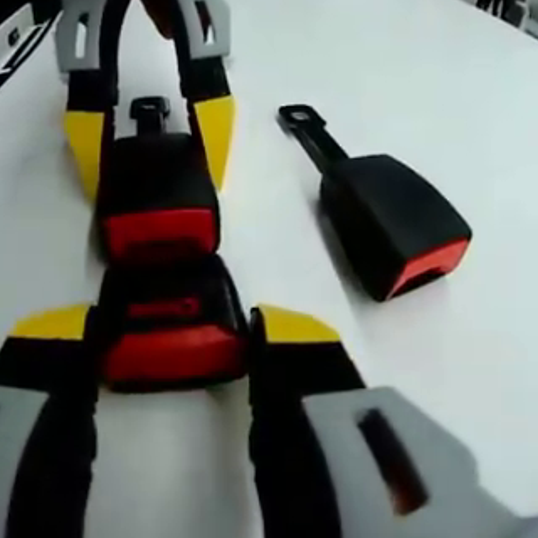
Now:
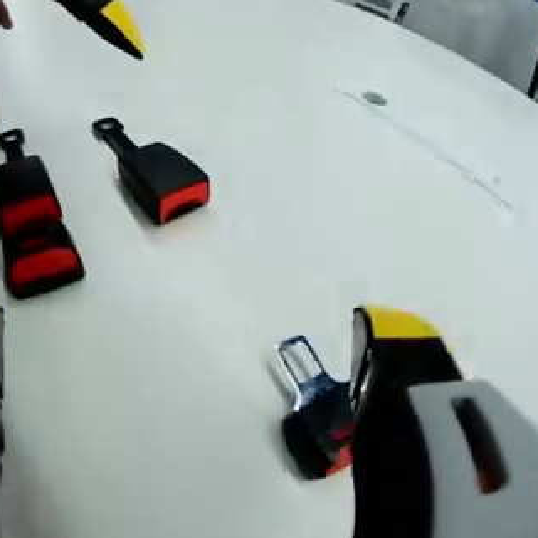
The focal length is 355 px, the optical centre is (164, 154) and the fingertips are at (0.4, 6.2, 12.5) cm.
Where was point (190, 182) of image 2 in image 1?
[448, 239]
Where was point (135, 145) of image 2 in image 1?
[345, 153]
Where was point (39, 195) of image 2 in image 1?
[182, 205]
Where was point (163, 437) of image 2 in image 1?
out of view
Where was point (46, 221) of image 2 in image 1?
[188, 252]
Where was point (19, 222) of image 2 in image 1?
[138, 242]
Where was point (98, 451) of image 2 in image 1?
out of view
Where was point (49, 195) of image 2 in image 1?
[202, 207]
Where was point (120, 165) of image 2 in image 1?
[324, 181]
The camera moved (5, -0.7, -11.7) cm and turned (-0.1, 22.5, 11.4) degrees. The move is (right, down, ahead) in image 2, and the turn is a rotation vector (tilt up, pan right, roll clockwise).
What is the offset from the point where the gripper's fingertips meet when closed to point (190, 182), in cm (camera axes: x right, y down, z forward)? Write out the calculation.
Match in image 1: (448, 239)
Lens distortion: too large to triangulate
Depth by eye: about 25.6 cm
Right of the camera = (x - centre x) * depth / focal length = (190 - 164) * 25.6 / 355 = 1.9 cm
Down from the camera = (y - centre y) * depth / focal length = (182 - 154) * 25.6 / 355 = 2.0 cm
Offset = (right, down, depth) - fingertips = (1.9, 2.0, 25.6) - (0.4, 6.2, 12.5) = (1.5, -4.2, 13.1) cm
Between the fingers? no
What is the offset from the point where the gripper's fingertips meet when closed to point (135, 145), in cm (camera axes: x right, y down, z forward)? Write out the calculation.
Match in image 1: (345, 153)
Lens distortion: too large to triangulate
Depth by eye: about 33.4 cm
Right of the camera = (x - centre x) * depth / focal length = (135 - 164) * 33.4 / 355 = -2.7 cm
Down from the camera = (y - centre y) * depth / focal length = (145 - 154) * 33.4 / 355 = -0.8 cm
Offset = (right, down, depth) - fingertips = (-2.7, -0.8, 33.4) - (0.4, 6.2, 12.5) = (-3.1, -7.0, 20.9) cm
Between the fingers? no
